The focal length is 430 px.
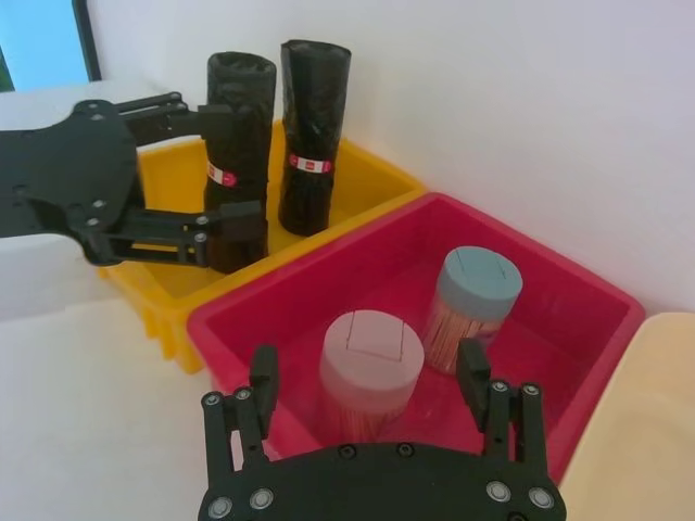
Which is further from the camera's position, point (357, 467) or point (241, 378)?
point (241, 378)

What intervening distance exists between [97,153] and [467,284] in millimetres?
197

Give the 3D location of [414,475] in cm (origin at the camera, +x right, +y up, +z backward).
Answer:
(1.5, -5.1, -10.0)

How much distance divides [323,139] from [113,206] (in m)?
0.187

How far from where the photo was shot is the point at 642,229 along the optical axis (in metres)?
0.283

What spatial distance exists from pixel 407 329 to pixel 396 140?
0.219 metres

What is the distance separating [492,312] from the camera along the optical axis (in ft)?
0.797

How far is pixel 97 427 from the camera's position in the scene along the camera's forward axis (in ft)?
0.790

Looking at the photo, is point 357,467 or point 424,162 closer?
point 357,467

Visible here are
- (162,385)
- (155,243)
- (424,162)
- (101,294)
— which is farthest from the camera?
(424,162)

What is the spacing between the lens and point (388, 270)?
343 millimetres

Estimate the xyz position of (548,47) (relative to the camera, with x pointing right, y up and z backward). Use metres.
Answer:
(0.130, 0.140, -0.276)

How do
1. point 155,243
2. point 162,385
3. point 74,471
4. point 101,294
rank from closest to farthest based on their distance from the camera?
1. point 155,243
2. point 74,471
3. point 162,385
4. point 101,294

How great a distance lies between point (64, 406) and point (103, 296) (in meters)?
0.082

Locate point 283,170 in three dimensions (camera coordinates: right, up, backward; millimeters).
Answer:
(-55, 76, -361)

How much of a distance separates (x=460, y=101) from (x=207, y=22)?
1.076 ft

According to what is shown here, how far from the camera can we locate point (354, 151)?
1.294 ft

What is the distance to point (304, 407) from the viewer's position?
0.857 feet

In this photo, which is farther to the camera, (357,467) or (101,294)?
(101,294)

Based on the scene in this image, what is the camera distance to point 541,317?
313mm

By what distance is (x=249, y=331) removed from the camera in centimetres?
24.6

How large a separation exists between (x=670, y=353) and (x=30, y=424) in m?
0.395

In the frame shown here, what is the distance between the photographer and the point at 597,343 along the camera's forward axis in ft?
0.946
